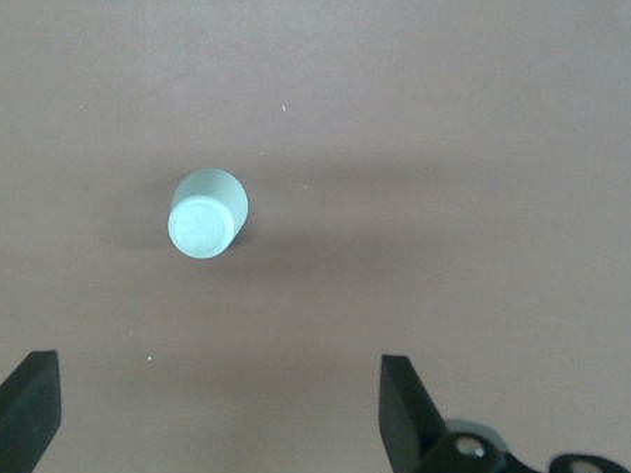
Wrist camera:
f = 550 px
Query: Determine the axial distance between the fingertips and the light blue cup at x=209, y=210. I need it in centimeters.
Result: 29.6
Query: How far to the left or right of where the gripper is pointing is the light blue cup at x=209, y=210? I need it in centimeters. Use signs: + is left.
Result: 3.0
